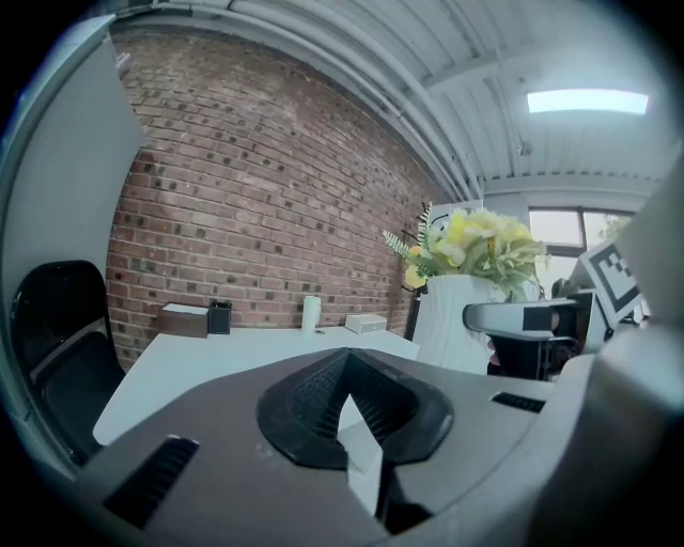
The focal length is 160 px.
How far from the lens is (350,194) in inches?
38.53

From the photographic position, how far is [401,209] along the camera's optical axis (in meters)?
1.31

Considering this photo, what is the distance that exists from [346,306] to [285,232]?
23.36 inches

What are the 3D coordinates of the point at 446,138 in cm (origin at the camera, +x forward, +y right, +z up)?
(116.5, 101.9, 133.5)

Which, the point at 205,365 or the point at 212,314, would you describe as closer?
the point at 205,365

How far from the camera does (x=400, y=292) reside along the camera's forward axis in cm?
140.4

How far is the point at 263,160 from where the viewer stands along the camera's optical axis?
652 millimetres

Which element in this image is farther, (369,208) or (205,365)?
(369,208)

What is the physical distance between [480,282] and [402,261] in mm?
1304

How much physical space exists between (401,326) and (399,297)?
317 millimetres

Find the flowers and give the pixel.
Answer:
(475, 247)

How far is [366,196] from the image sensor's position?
1060mm

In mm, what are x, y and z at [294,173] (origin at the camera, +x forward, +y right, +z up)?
(755, -260, 522)

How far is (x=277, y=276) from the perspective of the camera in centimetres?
76.6

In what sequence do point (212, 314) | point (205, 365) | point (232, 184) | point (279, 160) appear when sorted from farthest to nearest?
point (279, 160), point (232, 184), point (212, 314), point (205, 365)

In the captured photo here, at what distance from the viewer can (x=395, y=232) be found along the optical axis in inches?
50.86

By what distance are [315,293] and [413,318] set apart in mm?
811

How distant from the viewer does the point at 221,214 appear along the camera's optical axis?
1.917ft
